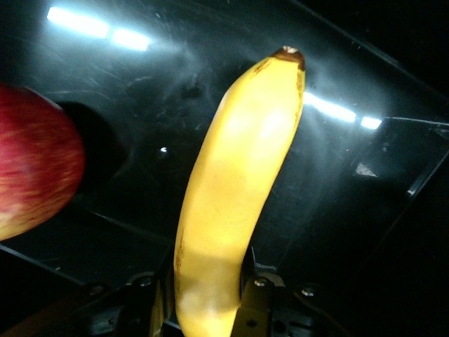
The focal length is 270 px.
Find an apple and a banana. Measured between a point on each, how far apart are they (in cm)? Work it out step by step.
Apple: at (41, 143), depth: about 11.1 cm
Banana: at (248, 140), depth: about 10.9 cm
Difference across the image: about 8.5 cm
Depth difference = 11.1 - 10.9 = 0.2 cm
Distance = sqrt(difference across the image^2 + depth difference^2) = sqrt(8.5^2 + 0.2^2) = 8.5 cm
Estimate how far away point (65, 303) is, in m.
0.10
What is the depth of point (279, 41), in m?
0.15
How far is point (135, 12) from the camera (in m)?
0.14
